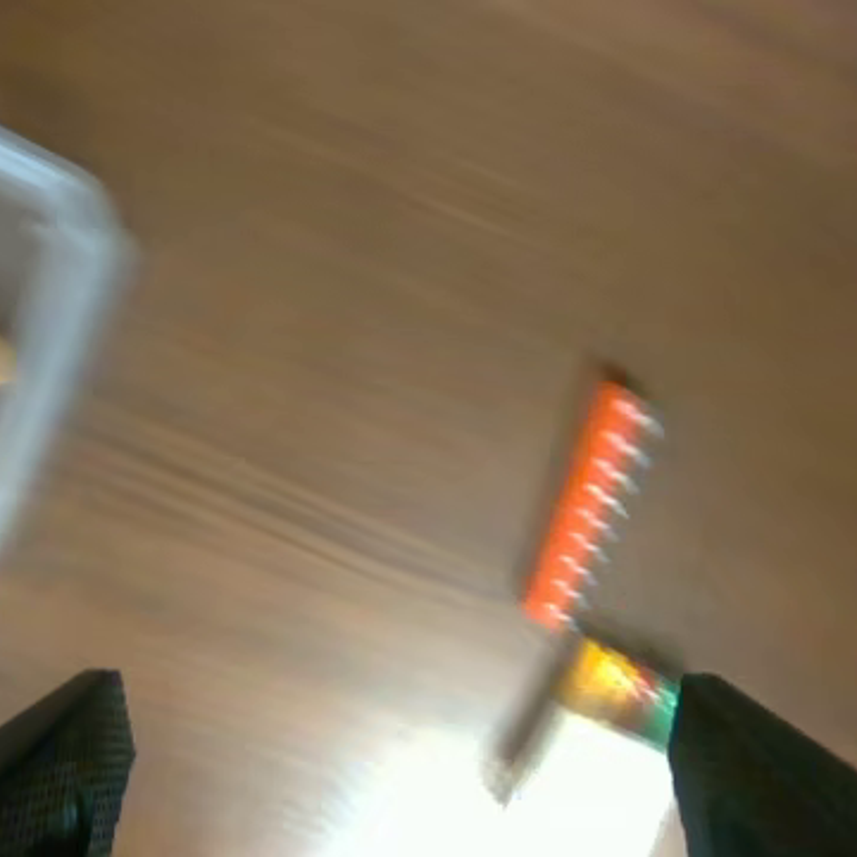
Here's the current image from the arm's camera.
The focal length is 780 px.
How far are you from the orange bit strip? Measure from the fingertips. Round it.
Answer: 30 cm
